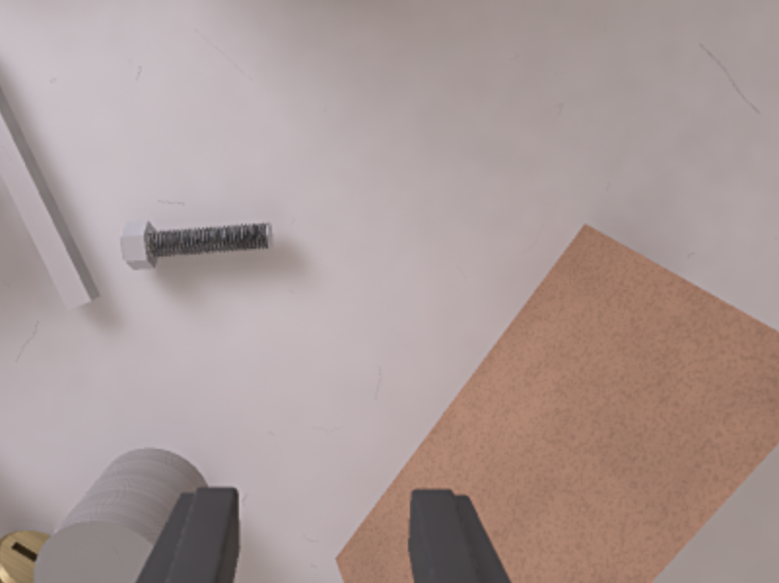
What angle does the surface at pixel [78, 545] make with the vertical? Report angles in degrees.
~90 deg

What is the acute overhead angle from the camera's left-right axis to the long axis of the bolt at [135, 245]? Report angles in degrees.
~4 deg

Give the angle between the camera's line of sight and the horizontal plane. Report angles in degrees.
~78 deg

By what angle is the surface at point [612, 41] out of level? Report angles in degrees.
~0 deg

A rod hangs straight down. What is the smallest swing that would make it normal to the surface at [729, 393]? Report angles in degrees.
~70 deg

